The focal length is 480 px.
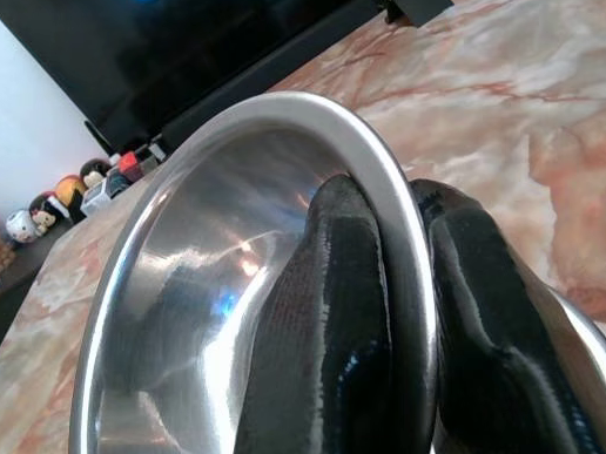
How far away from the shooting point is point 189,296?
0.522ft

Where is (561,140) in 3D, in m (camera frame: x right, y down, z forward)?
(0.192, -0.064, 0.343)

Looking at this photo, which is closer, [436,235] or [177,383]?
[436,235]

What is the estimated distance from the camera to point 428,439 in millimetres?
63

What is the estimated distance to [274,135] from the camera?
12.2 centimetres

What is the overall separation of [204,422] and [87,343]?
46mm

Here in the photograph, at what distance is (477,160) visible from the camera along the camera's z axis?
0.381 meters

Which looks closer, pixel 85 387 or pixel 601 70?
pixel 85 387

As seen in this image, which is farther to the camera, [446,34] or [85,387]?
[446,34]

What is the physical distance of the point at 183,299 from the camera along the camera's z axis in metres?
0.159

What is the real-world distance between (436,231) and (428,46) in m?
0.618

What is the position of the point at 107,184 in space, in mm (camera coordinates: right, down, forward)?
(-598, -130, 1450)

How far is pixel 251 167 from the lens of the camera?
13.8cm

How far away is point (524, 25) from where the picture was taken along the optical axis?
515mm

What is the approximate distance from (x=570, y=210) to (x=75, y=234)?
841 mm

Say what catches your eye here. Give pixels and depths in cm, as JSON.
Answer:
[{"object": "bowl", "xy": [209, 324], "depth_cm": 15.8}]

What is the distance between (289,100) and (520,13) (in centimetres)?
54.9

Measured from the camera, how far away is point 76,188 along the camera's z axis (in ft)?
5.470
